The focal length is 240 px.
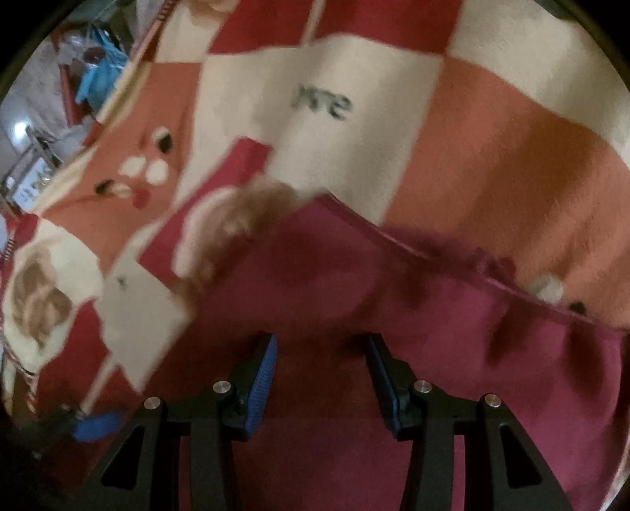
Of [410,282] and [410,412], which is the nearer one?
[410,412]

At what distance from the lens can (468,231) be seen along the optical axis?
125mm

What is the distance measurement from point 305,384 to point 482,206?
0.469 ft

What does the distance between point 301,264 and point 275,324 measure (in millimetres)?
37

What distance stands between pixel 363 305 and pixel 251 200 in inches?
4.64

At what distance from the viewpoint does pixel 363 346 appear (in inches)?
4.93

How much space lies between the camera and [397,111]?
11.6cm

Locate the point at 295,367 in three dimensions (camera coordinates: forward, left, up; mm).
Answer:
(124, 11, -49)

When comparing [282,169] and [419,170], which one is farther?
[282,169]

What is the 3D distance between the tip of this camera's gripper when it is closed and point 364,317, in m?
0.03

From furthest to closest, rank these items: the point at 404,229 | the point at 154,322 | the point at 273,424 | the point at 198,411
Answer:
the point at 154,322 → the point at 404,229 → the point at 273,424 → the point at 198,411

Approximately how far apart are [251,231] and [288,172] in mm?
55

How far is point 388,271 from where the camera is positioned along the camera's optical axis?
0.14m

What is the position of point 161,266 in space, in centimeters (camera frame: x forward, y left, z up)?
(19.4, 14.5, 0.8)

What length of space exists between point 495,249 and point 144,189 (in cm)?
39.6

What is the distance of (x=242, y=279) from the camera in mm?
142

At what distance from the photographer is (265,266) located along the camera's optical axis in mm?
142

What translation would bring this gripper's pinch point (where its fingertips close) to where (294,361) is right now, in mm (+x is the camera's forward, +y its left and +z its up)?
(-4, 13, -10)

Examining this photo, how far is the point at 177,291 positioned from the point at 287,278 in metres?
0.12

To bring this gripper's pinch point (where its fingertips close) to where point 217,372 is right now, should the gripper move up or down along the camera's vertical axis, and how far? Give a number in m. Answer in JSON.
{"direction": "down", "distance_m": 0.020}

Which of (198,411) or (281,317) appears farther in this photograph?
(281,317)

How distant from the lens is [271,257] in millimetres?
143

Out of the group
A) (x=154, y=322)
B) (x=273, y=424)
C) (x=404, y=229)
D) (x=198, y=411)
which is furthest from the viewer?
(x=154, y=322)

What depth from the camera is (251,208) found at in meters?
0.18

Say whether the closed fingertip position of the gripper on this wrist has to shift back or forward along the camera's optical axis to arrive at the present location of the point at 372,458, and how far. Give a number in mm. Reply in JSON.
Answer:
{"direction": "back", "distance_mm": 31}

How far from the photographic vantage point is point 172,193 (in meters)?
0.26

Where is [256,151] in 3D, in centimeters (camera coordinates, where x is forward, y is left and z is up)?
(18.4, 5.1, 10.7)
